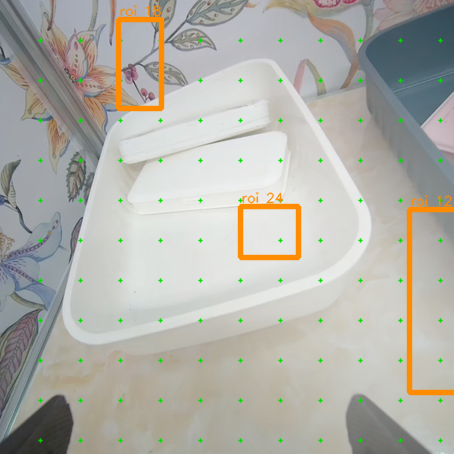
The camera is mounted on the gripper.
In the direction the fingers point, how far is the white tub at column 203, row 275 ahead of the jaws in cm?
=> ~18.9 centimeters
